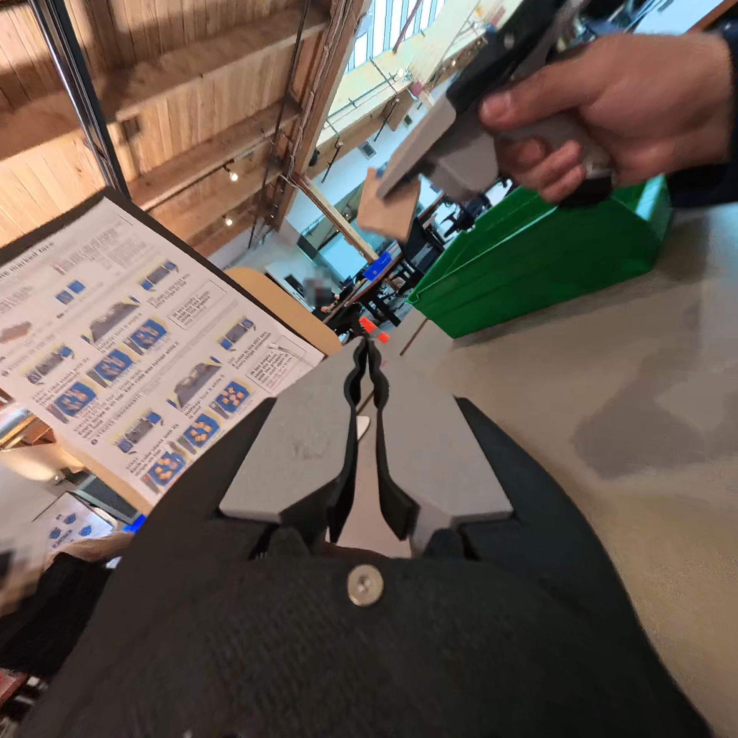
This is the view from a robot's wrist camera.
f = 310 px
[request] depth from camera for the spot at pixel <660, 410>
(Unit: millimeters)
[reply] 191 mm.
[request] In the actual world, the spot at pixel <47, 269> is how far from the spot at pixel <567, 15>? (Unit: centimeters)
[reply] 63.3 cm.
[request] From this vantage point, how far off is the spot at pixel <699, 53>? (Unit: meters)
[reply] 0.154 m.
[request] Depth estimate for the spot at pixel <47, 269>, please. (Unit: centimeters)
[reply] 44.2 cm.
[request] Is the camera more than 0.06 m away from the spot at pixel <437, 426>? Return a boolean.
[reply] True
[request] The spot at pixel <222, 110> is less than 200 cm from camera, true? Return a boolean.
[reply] False
